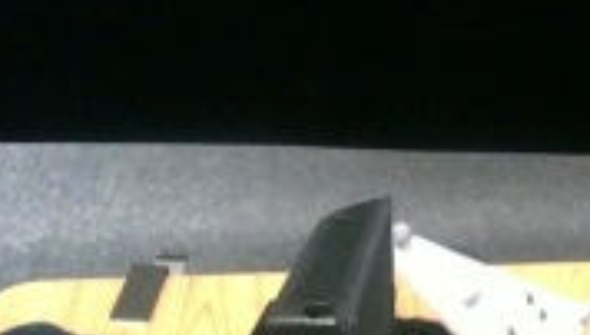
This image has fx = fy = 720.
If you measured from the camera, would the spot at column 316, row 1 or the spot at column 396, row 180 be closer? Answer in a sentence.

That would be the spot at column 316, row 1.

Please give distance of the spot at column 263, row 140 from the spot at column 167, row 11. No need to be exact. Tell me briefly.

Roughly 0.3 m in a straight line.

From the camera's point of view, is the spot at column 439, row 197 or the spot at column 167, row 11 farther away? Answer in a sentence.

The spot at column 439, row 197 is farther.

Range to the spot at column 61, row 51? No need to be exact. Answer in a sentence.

I'd say 1.2 m.

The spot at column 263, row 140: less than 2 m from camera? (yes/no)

yes

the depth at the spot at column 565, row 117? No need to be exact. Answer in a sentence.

The depth is 1.2 m.

